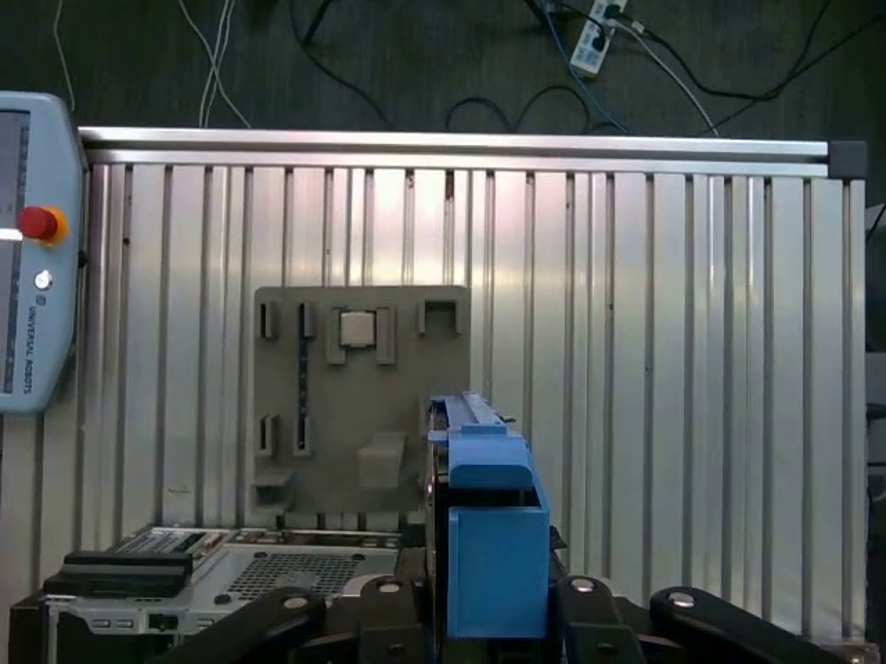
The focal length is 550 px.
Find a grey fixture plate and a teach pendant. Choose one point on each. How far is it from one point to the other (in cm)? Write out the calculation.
Grey fixture plate: pixel (362, 401), depth ≈ 53.1 cm
Teach pendant: pixel (21, 264), depth ≈ 50.0 cm
Gap across the image ≈ 33.6 cm
Depth gap = 53.1 - 50.0 = 3.1 cm
Total distance = √(gap across the image² + depth gap²) = √(33.6² + 3.1²) = 33.7 cm
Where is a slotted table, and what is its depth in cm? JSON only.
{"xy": [665, 347], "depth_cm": 54.3}
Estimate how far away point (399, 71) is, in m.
1.40
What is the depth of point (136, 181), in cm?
54.4
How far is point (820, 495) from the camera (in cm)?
53.9
